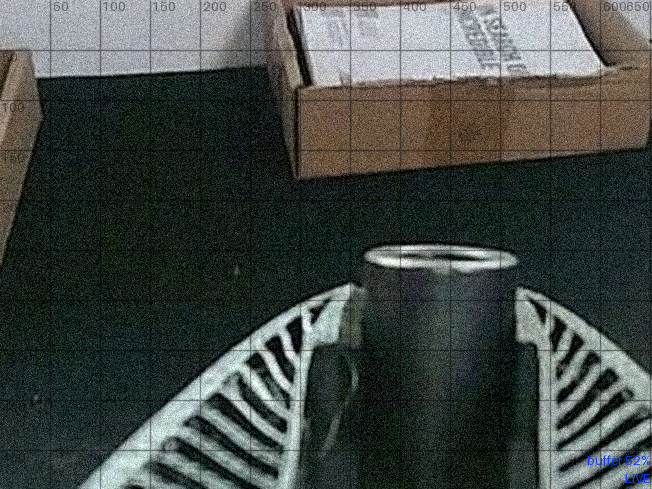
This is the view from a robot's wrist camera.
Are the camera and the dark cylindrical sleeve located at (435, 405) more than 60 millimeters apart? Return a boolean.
True
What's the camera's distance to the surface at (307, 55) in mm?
497
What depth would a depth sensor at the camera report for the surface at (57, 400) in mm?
390
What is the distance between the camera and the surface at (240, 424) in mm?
108
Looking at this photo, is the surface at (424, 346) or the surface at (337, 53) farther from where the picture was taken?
surface at (337, 53)
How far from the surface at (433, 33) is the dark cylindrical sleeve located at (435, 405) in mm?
415
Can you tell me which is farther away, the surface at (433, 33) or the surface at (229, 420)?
surface at (433, 33)
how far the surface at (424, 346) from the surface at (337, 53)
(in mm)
391
